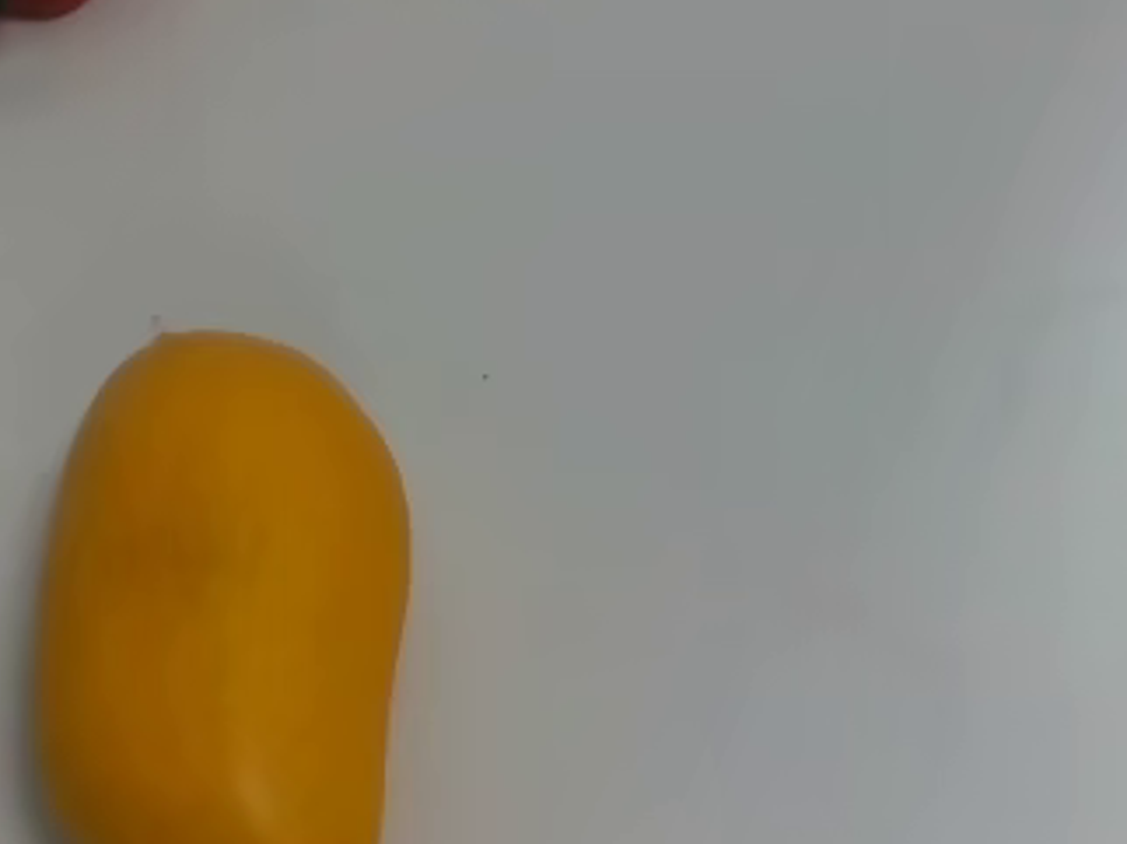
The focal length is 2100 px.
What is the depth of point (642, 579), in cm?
43.6
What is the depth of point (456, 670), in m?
0.42
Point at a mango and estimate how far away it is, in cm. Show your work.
Pixel: (229, 541)
Edge pixels: (41, 618), (396, 658)
Size in pixels = √((396 - 41)² + (658 - 618)²) = 357 px
True size ≈ 6.4 cm
Depth = focal length × true size / size in pixels = 2100 × 6.4 / 357 = 37.6 cm
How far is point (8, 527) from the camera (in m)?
0.44
